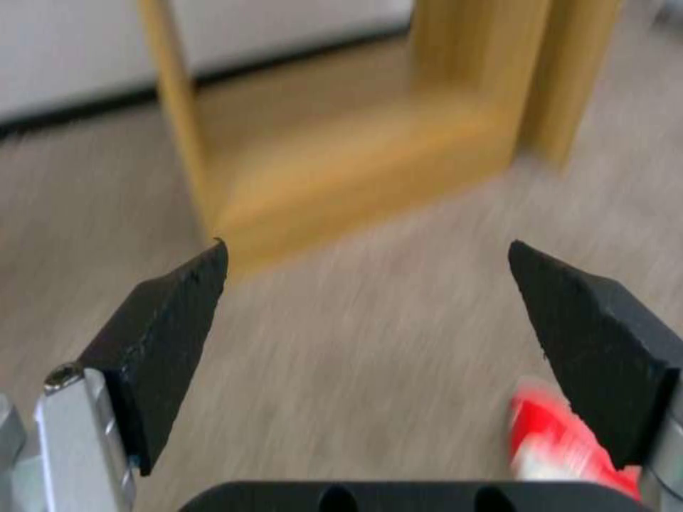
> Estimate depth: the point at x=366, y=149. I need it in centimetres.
Somewhere near 59.3 cm.
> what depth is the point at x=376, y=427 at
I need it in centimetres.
Looks like 41.7 cm.
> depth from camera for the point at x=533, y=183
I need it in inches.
Approximately 26.0 in.
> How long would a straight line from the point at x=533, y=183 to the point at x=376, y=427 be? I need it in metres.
approx 0.486 m
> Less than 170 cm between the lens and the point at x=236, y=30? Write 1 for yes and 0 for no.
1
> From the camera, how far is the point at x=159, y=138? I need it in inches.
It's about 35.0 in away.
